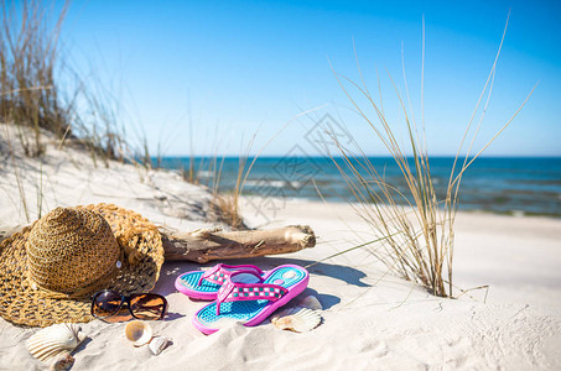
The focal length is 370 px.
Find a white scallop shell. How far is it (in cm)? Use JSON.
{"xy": [55, 340], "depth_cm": 56.6}
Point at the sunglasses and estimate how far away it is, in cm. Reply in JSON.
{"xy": [133, 302], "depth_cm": 67.7}
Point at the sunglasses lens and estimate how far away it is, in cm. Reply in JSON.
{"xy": [147, 306], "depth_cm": 67.9}
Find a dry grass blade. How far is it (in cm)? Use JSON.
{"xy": [420, 202], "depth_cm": 76.6}
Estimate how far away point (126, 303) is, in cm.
69.8
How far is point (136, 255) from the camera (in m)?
0.786
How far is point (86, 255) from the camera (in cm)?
69.6
